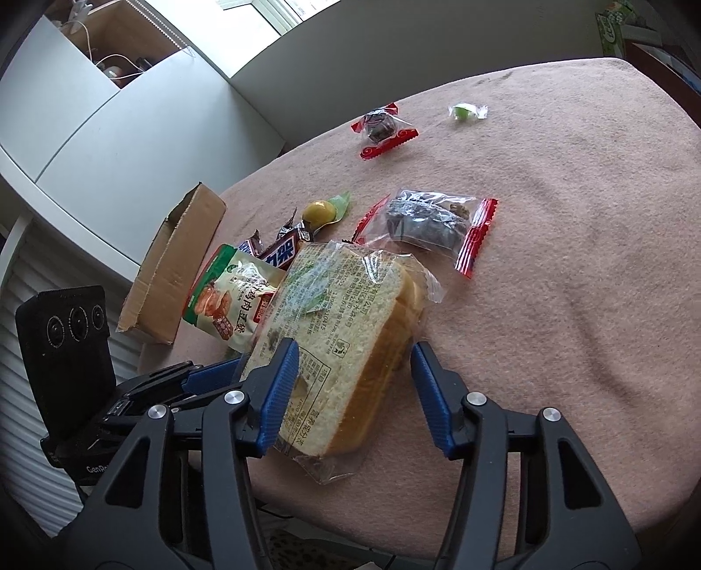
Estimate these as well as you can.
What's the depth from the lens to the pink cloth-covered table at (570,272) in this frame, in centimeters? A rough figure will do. 10 cm.
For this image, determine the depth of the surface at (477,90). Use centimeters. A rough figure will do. The depth is 21 cm.
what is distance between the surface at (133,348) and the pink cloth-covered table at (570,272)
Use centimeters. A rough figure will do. Close to 76 cm.
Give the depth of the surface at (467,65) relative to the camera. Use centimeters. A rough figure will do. Approximately 51 cm.
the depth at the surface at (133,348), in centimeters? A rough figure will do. Approximately 48 cm.
